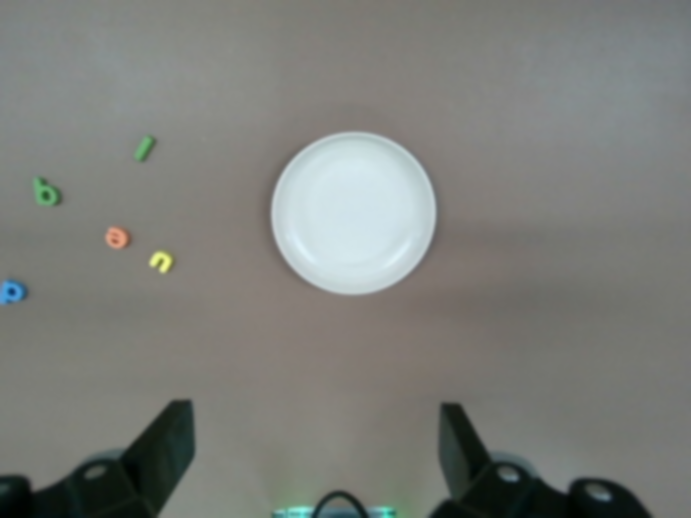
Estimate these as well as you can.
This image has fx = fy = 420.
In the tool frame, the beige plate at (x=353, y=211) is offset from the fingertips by 0.8 inches to the right, 3.1 inches up and 14.5 inches forward.
